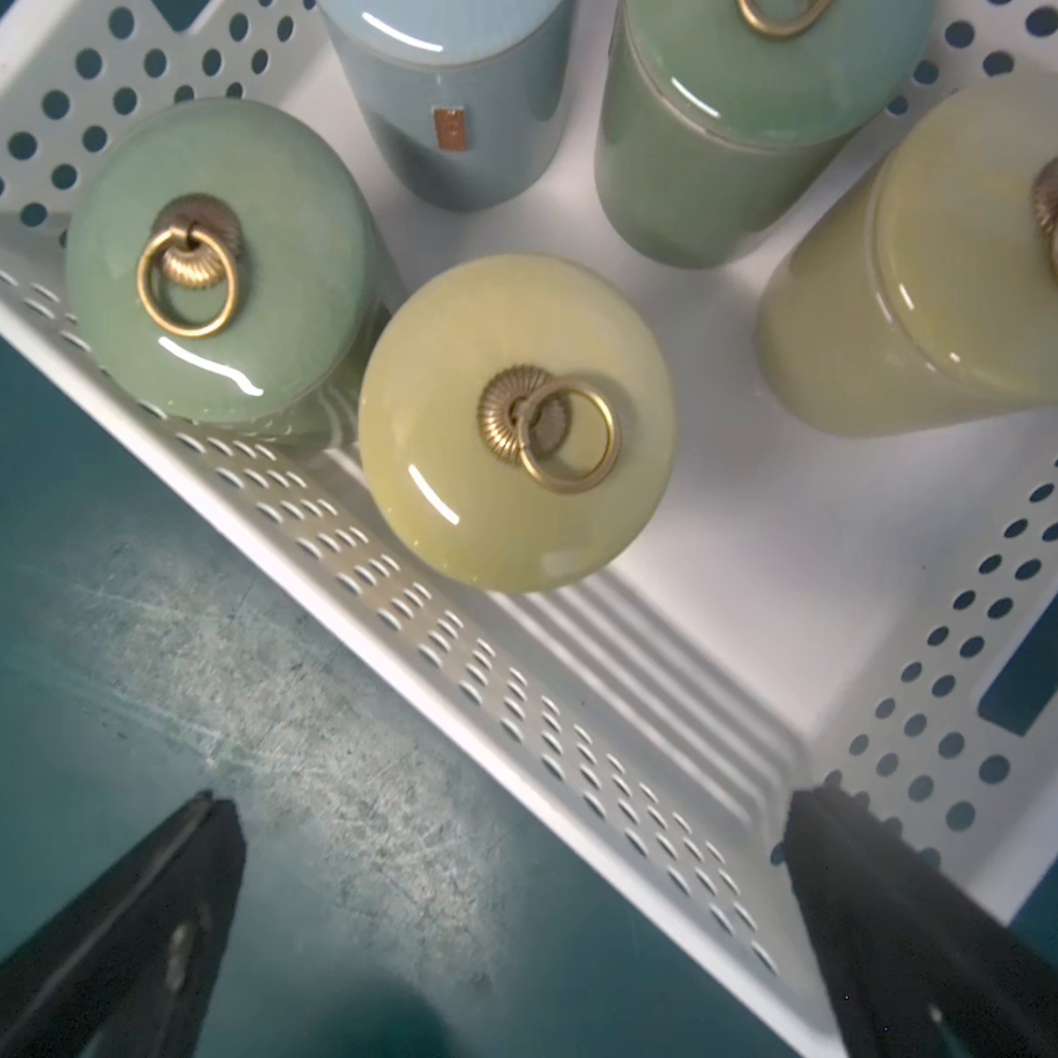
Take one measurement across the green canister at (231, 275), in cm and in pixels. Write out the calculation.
Real size: about 7.6 cm
Edge pixels: (183, 417), (286, 114)
Size in pixels = sqrt((286 - 183)^2 + (417 - 114)^2) = 320 px
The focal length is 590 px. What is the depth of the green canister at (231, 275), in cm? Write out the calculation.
Distance = focal length * real size / size in pixels = 590 * 7.6 / 320 = 14.0 cm
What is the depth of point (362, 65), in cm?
16.6
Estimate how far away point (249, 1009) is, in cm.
22.9
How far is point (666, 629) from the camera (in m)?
0.23
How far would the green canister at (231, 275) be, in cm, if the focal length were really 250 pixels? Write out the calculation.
Distance = focal length * real size / size in pixels = 250 * 7.6 / 320 = 5.9 cm
